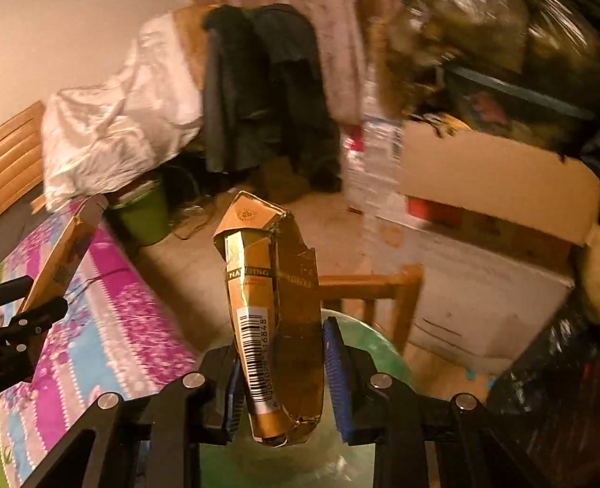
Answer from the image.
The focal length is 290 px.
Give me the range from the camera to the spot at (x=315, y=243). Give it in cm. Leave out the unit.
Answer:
128.5
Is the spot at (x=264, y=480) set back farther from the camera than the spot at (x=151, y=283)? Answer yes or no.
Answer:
No
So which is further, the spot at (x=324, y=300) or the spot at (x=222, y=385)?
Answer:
spot at (x=324, y=300)
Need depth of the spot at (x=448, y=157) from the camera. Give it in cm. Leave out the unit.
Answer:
42.6
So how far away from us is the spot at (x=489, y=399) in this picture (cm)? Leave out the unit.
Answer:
54.6
